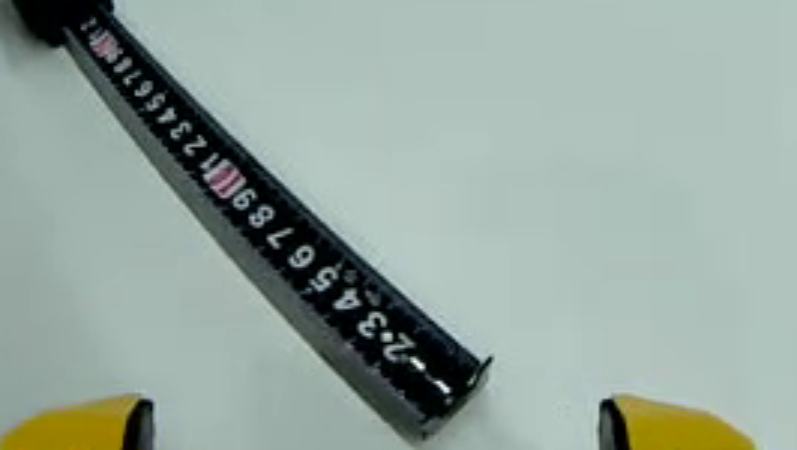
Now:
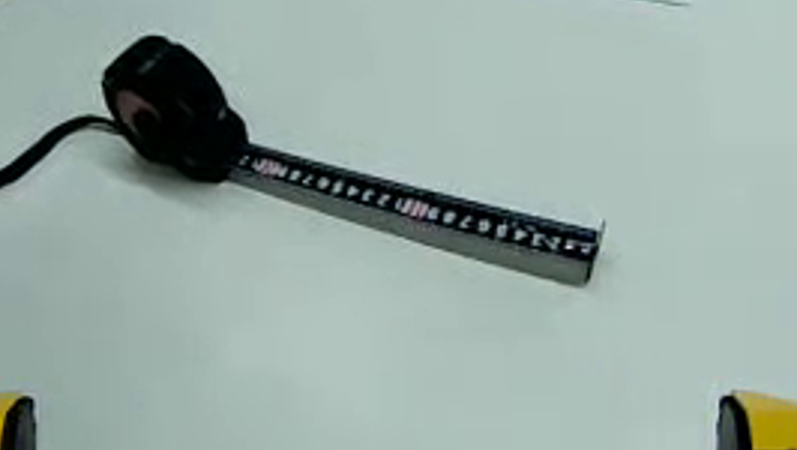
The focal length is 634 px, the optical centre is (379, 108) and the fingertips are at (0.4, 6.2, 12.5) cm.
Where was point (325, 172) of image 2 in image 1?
[154, 75]
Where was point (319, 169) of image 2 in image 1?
[150, 68]
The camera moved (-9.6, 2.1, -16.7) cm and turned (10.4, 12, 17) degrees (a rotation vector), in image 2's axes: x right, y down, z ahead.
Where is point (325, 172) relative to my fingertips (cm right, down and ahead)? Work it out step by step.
In image 1: (154, 75)
Lens distortion: small
With the camera's turn undone = (154, 75) rotated by (-10.4, -12, -17) degrees = (4, 289)
Disparity in x = 4 - 325 = -321 px
Pixels from centre = 4 - 379 = -375 px
Depth = (focal length × move right - pixels from centre × move ahead) / disparity = (634 × (-9.6) - (-375) × (-16.7)) / (-321) = (-6086.4 - 6262.5) / (-321) = -12348.9 / (-321) = 38.5 cm
Right of the camera = (x - centre x) × depth / focal length = (325 - 379) × 38.5 / 634 = -3.3 cm
Down from the camera = (y - centre y) × depth / focal length = (172 - 108) × 38.5 / 634 = 3.9 cm
Offset = (right, down, depth) - fingertips = (-3.3, 3.9, 38.5) - (0.4, 6.2, 12.5) = (-3.7, -2.3, 26.0) cm
Between the fingers? no
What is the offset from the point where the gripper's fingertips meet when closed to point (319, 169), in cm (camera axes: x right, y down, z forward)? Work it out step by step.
In image 1: (150, 68)
Lens distortion: small
With the camera's turn undone = (150, 68) rotated by (-10.4, -12, -17) degrees = (-2, 283)
Disparity in x = -2 - 319 = -321 px
Pixels from centre = -2 - 379 = -381 px
Depth = (focal length × move right - pixels from centre × move ahead) / disparity = (634 × (-9.6) - (-381) × (-16.7)) / (-321) = (-6086.4 - 6362.7) / (-321) = -12449.1 / (-321) = 38.8 cm
Right of the camera = (x - centre x) × depth / focal length = (319 - 379) × 38.8 / 634 = -3.7 cm
Down from the camera = (y - centre y) × depth / focal length = (169 - 108) × 38.8 / 634 = 3.7 cm
Offset = (right, down, depth) - fingertips = (-3.7, 3.7, 38.8) - (0.4, 6.2, 12.5) = (-4.1, -2.5, 26.3) cm
Between the fingers? no
